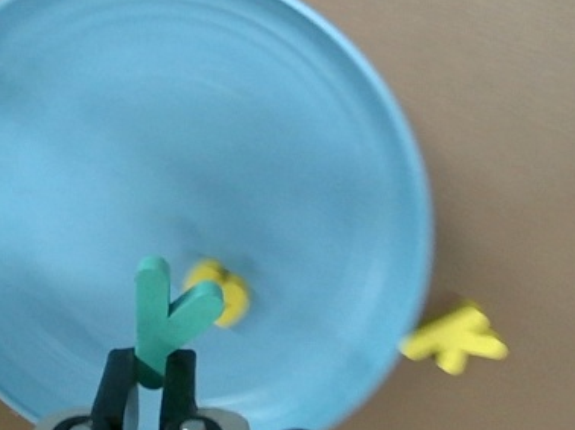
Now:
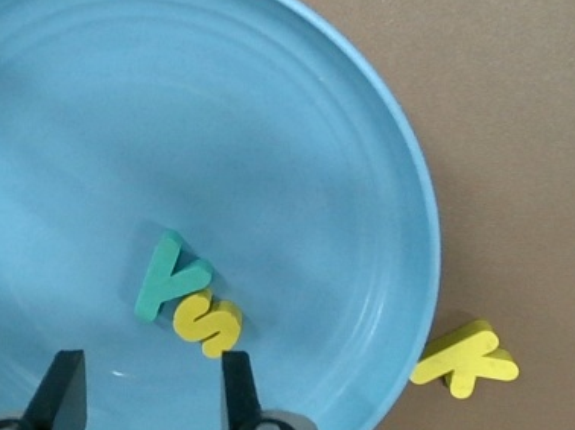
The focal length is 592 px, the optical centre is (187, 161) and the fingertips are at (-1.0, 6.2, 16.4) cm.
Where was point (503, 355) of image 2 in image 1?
[493, 335]
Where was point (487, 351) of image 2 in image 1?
[478, 331]
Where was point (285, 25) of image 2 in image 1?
[293, 25]
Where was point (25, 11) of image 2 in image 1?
[60, 7]
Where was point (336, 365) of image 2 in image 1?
[335, 339]
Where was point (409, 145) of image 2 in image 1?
[403, 136]
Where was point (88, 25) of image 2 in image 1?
[117, 21]
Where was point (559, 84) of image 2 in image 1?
[546, 83]
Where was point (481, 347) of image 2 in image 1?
[472, 327]
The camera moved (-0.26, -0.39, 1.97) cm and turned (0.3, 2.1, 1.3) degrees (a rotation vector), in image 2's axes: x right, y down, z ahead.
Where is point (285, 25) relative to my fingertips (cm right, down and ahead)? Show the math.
Same point in image 1: (293, 25)
Lens distortion: small
Corrected for the turn = (293, 25) rotated by (-0.3, -2.1, -1.3) degrees = (268, 27)
Shift in x = 268 - 285 = -17 px
Pixels from centre = 268 - 187 = 81 px
Depth = (focal length * move right - pixels from centre * move ahead) / shift = (592 * (-0.26) - 81 * 1.97) / (-17) = (-153.92 - 159.57) / (-17) = -313.49 / (-17) = 18.4 cm
Right of the camera = (x - centre x) * depth / focal length = (285 - 187) * 18.4 / 592 = 3.0 cm
Down from the camera = (y - centre y) * depth / focal length = (25 - 161) * 18.4 / 592 = -4.2 cm
From the fingertips = (right, down, depth) - fingertips = (3.0, -4.2, 18.4) - (-1.0, 6.2, 16.4) = (4.0, -10.4, 2.0) cm
Between the fingers? no
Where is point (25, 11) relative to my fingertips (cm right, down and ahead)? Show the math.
Same point in image 1: (60, 7)
Lens distortion: small
Corrected for the turn = (60, 7) rotated by (-0.3, -2.1, -1.3) degrees = (34, 12)
Shift in x = 34 - 25 = 9 px, too small to triangulate
Depth by eye ~ 19.3 cm
Right of the camera = (x - centre x) * depth / focal length = (25 - 187) * 19.3 / 592 = -5.3 cm
Down from the camera = (y - centre y) * depth / focal length = (11 - 161) * 19.3 / 592 = -4.9 cm
From the fingertips = (right, down, depth) - fingertips = (-5.3, -4.9, 19.3) - (-1.0, 6.2, 16.4) = (-4.3, -11.1, 2.9) cm
Between the fingers? no
